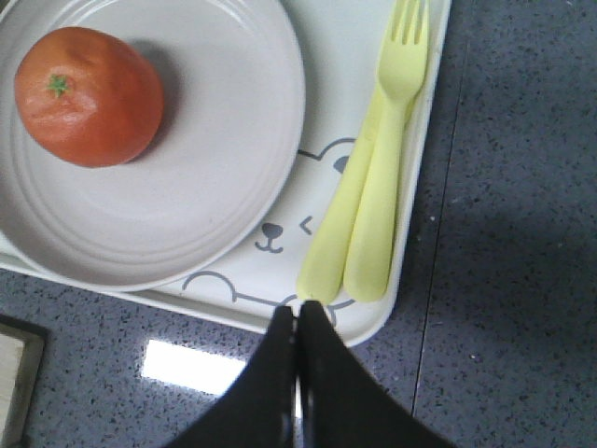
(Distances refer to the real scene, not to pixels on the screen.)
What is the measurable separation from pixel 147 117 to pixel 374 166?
11.9 cm

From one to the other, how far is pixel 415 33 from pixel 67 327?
0.255m

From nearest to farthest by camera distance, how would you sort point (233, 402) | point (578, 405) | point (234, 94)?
point (233, 402), point (578, 405), point (234, 94)

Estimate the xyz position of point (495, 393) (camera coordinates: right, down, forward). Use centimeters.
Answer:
(9.7, 8.8, 22.5)

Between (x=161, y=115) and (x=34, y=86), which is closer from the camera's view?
(x=34, y=86)

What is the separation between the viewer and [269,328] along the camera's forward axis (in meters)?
0.099

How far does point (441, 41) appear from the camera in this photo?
238 mm

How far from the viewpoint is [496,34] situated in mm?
246

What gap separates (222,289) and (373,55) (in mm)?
153

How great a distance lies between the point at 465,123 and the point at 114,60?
17.9 centimetres

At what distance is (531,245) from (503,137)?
5.6cm

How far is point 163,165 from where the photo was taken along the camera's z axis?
26.8 cm

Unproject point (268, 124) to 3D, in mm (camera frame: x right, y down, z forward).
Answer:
(-16, -50, 259)

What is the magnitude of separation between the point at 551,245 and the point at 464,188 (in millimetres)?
50

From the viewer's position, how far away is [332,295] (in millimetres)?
236

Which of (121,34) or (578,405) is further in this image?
(121,34)

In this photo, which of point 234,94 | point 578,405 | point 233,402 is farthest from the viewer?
point 234,94

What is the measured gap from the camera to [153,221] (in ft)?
0.870

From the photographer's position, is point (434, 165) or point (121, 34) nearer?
point (434, 165)

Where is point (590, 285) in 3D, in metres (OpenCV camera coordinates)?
(0.142, 0.035, 0.223)

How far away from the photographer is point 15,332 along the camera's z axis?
0.265 metres

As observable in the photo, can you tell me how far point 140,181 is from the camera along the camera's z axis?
270mm

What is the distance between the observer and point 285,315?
0.344ft
